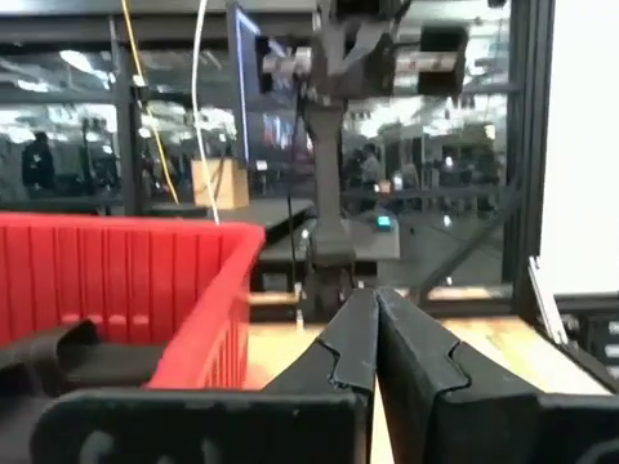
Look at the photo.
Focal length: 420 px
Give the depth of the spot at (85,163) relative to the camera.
~3.760 metres

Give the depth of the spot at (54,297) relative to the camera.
~0.603 metres

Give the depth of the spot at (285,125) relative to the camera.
~1.269 metres

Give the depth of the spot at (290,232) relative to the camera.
~1.258 metres

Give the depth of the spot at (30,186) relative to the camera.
~3.768 metres

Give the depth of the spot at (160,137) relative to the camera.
~3.439 metres

